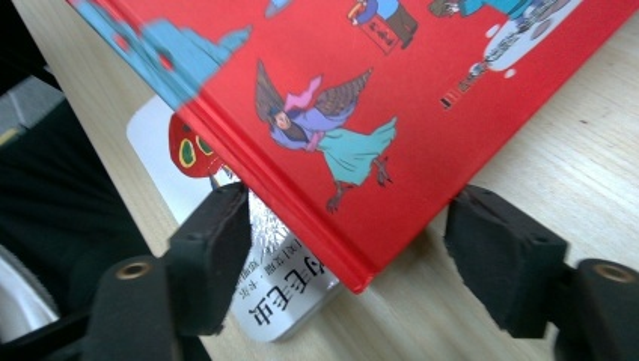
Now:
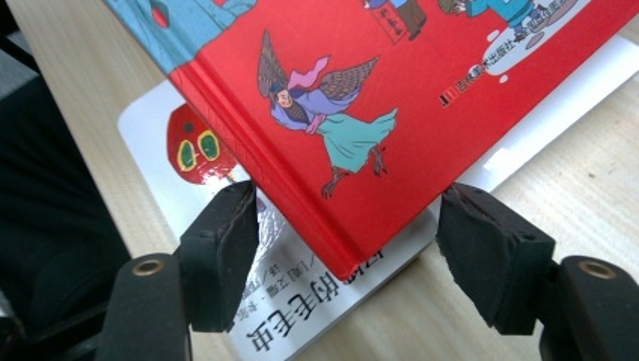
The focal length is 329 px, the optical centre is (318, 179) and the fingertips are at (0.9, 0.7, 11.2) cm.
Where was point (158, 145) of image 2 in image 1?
[162, 145]
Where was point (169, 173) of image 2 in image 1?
[172, 170]
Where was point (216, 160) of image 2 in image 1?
[212, 154]
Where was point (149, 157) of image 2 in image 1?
[155, 156]
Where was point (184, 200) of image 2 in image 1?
[186, 194]
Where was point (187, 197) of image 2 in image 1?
[189, 191]
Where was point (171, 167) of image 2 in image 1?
[173, 165]
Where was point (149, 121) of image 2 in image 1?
[154, 124]
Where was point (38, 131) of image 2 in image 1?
[68, 146]
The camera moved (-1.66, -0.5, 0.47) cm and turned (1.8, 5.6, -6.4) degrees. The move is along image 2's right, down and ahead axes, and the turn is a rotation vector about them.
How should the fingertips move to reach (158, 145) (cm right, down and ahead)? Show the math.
Match in image 1: (162, 145)
Lens distortion: small
With the camera's turn undone = (162, 145) rotated by (-1.8, -5.6, 6.4) degrees = (126, 134)
Disparity in x = 126 - 158 = -32 px
Pixels from centre = 126 - 318 = -192 px
Depth = (focal length · move right - pixels from centre · move ahead) / disparity = (329 · (-1.66) - (-192) · 0.47) / (-32) = (-546.14 - (-90.24)) / (-32) = -455.9 / (-32) = 14.2 cm
Right of the camera = (x - centre x) · depth / focal length = (158 - 318) · 14.2 / 329 = -6.9 cm
Down from the camera = (y - centre y) · depth / focal length = (145 - 179) · 14.2 / 329 = -1.5 cm
From the fingertips = (right, down, depth) - fingertips = (-6.9, -1.5, 14.2) - (0.9, 0.7, 11.2) = (-7.8, -2.2, 3.0) cm
Between the fingers? no
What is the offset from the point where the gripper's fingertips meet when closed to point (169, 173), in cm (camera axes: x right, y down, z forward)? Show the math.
Match in image 1: (172, 170)
Lens distortion: small
With the camera's turn undone = (172, 170) rotated by (-1.8, -5.6, 6.4) degrees = (133, 161)
Disparity in x = 133 - 169 = -36 px
Pixels from centre = 133 - 318 = -185 px
Depth = (focal length · move right - pixels from centre · move ahead) / disparity = (329 · (-1.66) - (-185) · 0.47) / (-36) = (-546.14 - (-86.95)) / (-36) = -459.19 / (-36) = 12.8 cm
Right of the camera = (x - centre x) · depth / focal length = (169 - 318) · 12.8 / 329 = -5.8 cm
Down from the camera = (y - centre y) · depth / focal length = (173 - 179) · 12.8 / 329 = -0.2 cm
From the fingertips = (right, down, depth) - fingertips = (-5.8, -0.2, 12.8) - (0.9, 0.7, 11.2) = (-6.7, -0.9, 1.6) cm
Between the fingers? no
